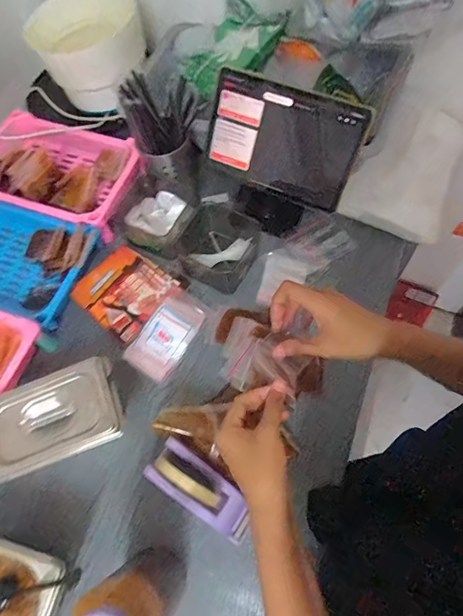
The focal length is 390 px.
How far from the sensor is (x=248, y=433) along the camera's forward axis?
0.380 metres

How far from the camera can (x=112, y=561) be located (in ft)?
1.700

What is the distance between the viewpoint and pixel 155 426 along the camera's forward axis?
505 millimetres

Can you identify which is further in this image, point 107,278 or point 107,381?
point 107,278

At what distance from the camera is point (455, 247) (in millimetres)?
1173

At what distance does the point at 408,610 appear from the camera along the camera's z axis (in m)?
0.381

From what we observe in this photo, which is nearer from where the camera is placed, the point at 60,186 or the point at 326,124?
the point at 326,124

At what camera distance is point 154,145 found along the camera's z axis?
62.0 centimetres

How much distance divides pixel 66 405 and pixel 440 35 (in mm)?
795

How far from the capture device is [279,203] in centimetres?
69.3

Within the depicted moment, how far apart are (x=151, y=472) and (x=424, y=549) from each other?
0.317 metres

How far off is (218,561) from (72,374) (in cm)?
31.7

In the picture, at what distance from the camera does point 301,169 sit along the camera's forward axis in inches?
25.47

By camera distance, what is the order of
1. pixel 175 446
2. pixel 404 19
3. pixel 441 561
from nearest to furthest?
pixel 441 561, pixel 175 446, pixel 404 19

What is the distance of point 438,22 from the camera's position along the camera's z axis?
0.579 m

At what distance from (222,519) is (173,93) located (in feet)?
2.087

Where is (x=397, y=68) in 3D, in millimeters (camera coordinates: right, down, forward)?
(276, -399, 642)

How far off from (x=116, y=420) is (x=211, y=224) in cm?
38.7

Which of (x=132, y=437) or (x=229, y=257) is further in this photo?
(x=229, y=257)

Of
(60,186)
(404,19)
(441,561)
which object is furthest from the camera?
(60,186)

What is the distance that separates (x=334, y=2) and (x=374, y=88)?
17.9cm

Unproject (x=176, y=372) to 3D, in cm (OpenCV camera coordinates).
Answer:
(-8.8, 10.2, 61.0)

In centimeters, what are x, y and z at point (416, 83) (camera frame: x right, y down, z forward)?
(36.7, -44.8, 76.6)
